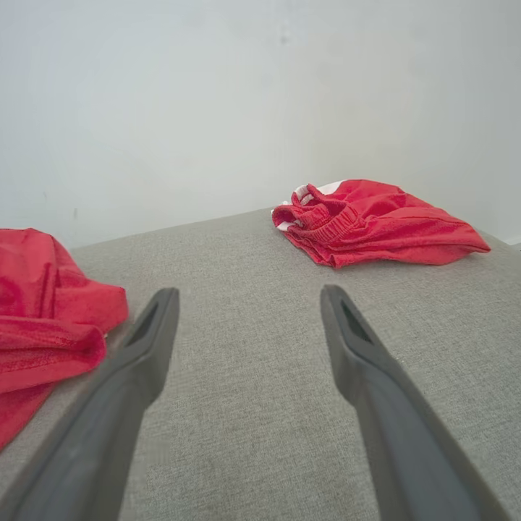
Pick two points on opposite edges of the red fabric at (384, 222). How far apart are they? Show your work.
Actual span ≈ 18.0 cm
Endpoints: (276, 225), (460, 220)
Apparent span = sqrt((460 - 276)^2 + (225 - 220)^2) = 184 px
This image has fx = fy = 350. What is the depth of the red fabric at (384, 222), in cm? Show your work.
Distance = focal length * actual span / apparent span = 350 * 18.0 / 184 = 34.2 cm
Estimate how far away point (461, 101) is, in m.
0.631
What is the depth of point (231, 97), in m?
0.549
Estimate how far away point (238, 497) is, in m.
0.174
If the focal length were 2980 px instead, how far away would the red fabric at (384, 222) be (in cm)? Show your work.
Distance = focal length * actual span / apparent span = 2980 * 18.0 / 184 = 291.5 cm
